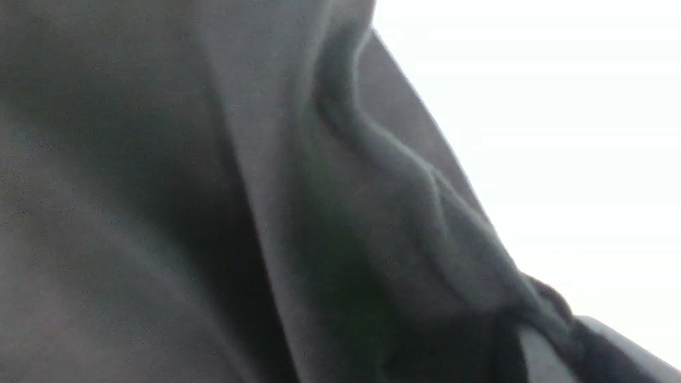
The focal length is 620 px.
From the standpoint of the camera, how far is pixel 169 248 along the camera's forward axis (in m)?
0.165

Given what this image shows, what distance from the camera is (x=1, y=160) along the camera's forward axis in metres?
0.161

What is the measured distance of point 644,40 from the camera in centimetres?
18.2

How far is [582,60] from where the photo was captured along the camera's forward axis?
0.181m

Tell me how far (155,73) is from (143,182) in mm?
29

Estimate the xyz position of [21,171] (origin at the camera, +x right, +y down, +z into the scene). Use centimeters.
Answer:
(-8.4, -0.5, 16.2)

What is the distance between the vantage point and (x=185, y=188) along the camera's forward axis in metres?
0.164

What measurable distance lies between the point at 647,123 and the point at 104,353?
0.537ft

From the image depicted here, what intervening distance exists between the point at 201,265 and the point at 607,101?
123 millimetres

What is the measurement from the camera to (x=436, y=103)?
0.578 feet

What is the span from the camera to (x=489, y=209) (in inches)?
6.96

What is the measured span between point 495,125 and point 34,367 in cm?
14.3

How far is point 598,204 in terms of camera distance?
0.181 metres

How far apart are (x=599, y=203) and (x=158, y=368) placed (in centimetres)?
13.1

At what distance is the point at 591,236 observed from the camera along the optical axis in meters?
0.180

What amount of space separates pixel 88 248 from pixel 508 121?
0.397ft

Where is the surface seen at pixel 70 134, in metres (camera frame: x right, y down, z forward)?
(-0.071, -0.015, 0.163)

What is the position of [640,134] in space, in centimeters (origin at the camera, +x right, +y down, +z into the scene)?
(8.5, -1.6, 18.2)
